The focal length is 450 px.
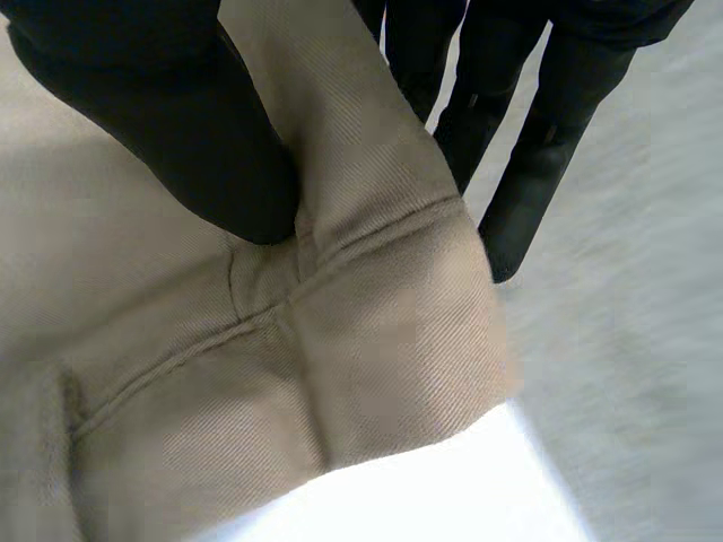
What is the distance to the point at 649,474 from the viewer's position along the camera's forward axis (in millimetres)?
498

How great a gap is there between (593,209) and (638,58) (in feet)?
0.557

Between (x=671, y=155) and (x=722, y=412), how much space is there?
276 millimetres

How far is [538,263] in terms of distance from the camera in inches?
21.85

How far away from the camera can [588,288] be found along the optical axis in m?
0.525

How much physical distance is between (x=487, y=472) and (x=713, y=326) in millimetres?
282

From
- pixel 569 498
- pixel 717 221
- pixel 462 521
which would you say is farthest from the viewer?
pixel 569 498

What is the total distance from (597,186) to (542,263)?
108 mm

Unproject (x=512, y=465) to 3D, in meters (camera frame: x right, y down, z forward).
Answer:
(0.169, 0.217, 0.483)

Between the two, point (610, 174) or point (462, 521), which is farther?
point (610, 174)

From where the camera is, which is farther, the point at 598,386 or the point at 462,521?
the point at 598,386

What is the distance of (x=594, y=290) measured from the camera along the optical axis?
1.707 ft

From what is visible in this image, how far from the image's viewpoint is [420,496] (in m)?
0.343

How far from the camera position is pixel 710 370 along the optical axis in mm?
463

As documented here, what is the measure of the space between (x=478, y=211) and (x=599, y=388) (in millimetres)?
262

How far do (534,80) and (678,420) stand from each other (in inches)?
16.72

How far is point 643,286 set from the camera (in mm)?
493

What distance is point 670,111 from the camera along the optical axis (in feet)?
1.548

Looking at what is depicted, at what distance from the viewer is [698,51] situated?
457mm

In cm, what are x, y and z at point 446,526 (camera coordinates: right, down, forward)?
(7.0, 20.3, 34.6)

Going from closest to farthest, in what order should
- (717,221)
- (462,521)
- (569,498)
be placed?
(462,521)
(717,221)
(569,498)

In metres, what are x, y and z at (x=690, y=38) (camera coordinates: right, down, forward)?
(0.348, -0.238, 0.460)
